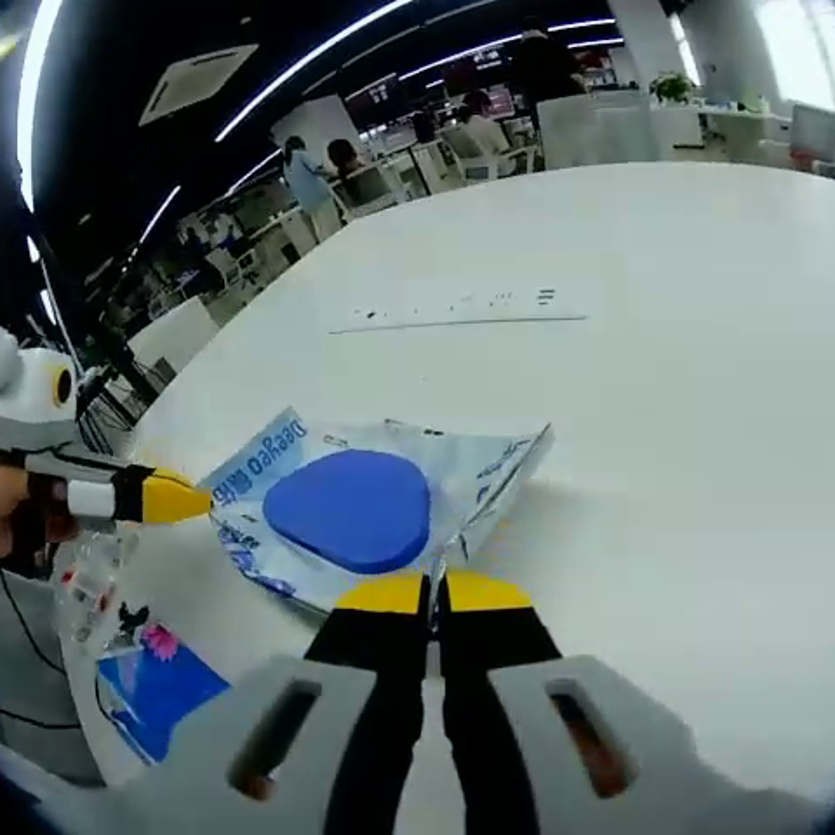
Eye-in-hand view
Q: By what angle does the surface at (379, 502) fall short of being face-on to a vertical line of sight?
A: 8 deg
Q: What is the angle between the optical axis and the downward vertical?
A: 51 deg
